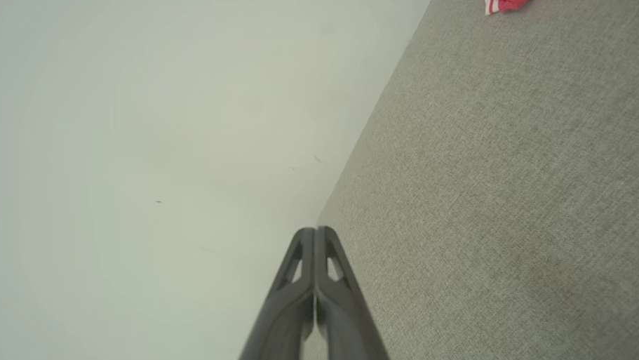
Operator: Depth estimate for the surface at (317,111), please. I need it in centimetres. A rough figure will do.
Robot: From where the picture was taken, the surface at (317,111) is about 60 centimeters away.
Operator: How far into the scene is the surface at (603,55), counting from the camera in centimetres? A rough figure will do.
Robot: The z-distance from the camera to the surface at (603,55) is 17 centimeters.
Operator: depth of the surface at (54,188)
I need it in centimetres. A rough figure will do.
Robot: The camera depth at the surface at (54,188) is 61 centimeters.
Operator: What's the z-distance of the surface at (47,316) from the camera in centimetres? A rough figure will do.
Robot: In camera coordinates, the surface at (47,316) has a depth of 64 centimeters.
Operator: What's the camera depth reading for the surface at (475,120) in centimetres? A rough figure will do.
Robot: The range from the camera to the surface at (475,120) is 25 centimeters.
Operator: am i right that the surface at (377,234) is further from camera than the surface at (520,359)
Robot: yep
